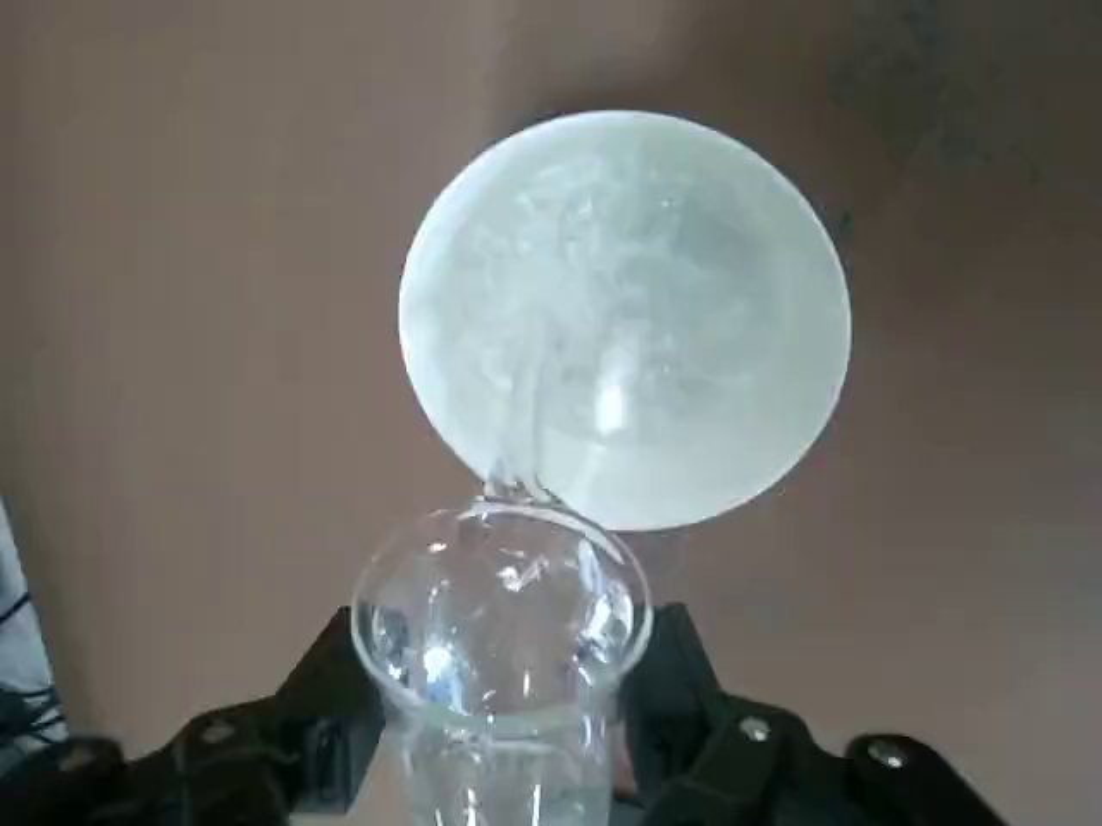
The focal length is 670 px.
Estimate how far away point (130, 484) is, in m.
0.304
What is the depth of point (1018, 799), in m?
0.297
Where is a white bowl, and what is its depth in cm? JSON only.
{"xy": [629, 233], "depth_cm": 18.8}
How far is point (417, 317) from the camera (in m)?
0.188
